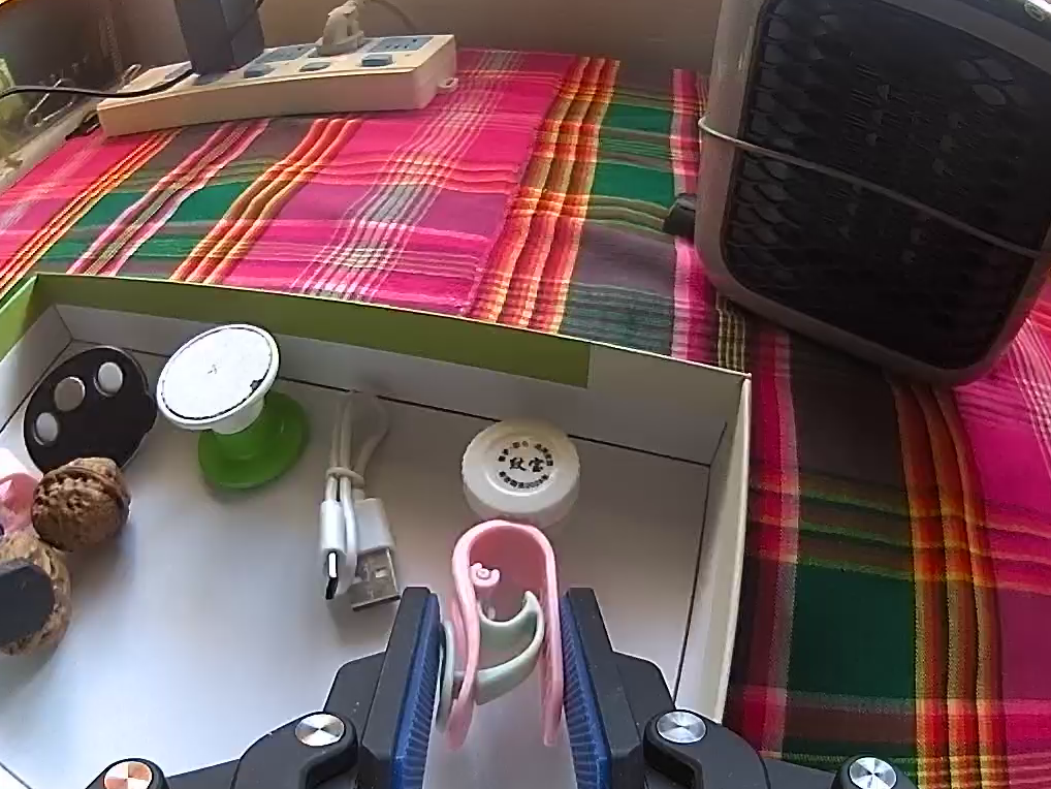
Prompt: Which is closer to where the photo was taken from, the white round cap or the white power strip?
Response: the white round cap

Prompt: Estimate the white round cap's real width, not how big it looks in the image. Give it in inches.
Response: 1.0 inches

Prompt: How far would I have to move to get from the white round cap at (522, 469) to the grey fan heater at (899, 159) in a straight line in inches?
Response: 5.1 inches

Prompt: The pink clip — depth in inches?
Response: 5.1 inches

